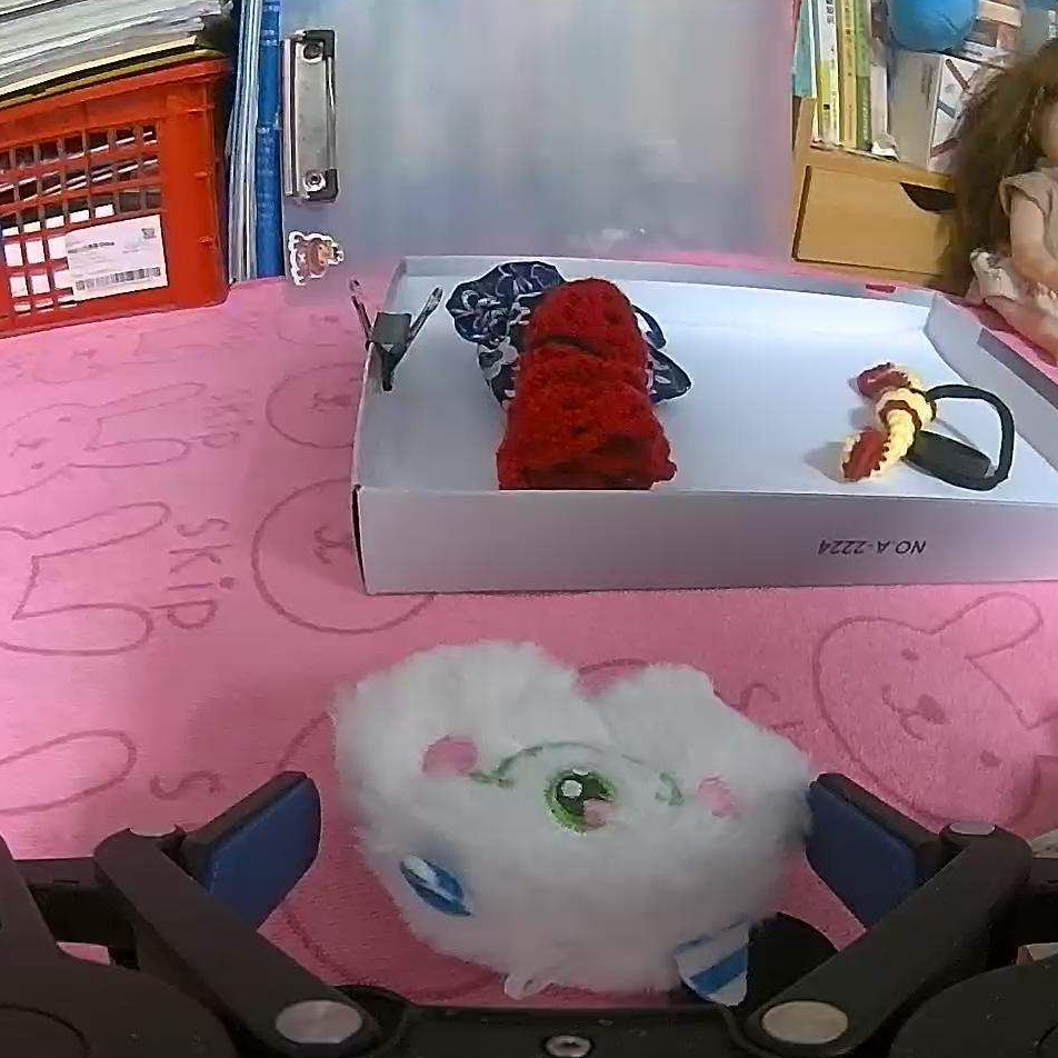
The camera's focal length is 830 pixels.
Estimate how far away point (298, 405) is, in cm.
31.5
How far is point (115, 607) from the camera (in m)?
0.21
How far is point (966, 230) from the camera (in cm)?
51.6
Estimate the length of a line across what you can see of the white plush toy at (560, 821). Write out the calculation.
Physical size ≈ 7.2 cm
Opposite edges: (357, 816), (804, 828)
Size in the image = √((804 − 357)² + (828 − 816)²) = 447 px
